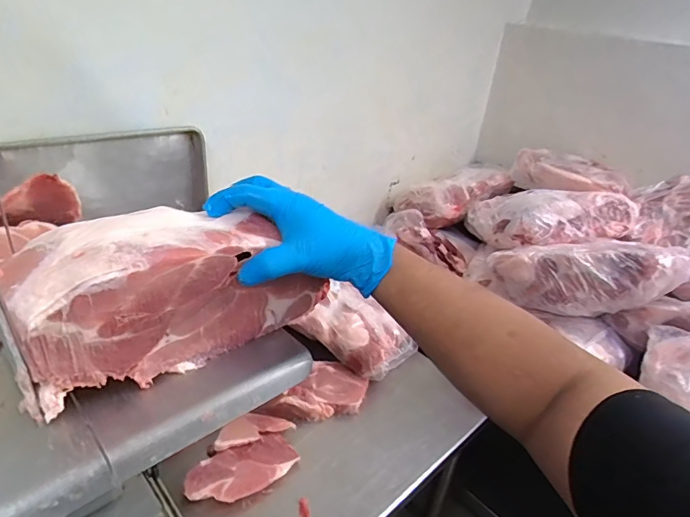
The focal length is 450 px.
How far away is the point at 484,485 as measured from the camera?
117.4 cm

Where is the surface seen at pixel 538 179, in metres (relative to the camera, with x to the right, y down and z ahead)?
(0.551, -0.223, 1.283)

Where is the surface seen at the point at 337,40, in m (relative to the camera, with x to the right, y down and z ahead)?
(-0.017, -0.522, 1.081)

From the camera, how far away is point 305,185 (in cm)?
112.6

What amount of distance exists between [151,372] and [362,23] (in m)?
1.008

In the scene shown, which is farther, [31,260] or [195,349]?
[195,349]

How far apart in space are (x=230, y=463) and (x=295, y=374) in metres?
0.398

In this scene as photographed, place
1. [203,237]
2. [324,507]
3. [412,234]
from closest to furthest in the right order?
[203,237]
[324,507]
[412,234]

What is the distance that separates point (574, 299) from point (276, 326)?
0.661 metres

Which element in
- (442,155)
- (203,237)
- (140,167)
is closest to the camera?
(203,237)

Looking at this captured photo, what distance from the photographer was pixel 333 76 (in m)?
1.120

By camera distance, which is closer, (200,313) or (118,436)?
(118,436)

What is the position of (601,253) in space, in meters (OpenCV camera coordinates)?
(0.488, -0.010, 0.861)

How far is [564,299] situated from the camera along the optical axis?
2.918 ft

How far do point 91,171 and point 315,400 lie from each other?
573 millimetres

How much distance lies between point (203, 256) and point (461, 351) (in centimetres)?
24.0

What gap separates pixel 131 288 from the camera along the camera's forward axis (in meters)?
0.341

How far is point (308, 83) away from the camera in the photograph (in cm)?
107.7

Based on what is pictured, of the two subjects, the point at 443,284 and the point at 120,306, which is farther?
the point at 443,284

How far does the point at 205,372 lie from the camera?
41.4cm

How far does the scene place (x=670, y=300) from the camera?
3.007 ft

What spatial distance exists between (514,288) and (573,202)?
0.244 metres

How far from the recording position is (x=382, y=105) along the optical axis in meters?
1.264
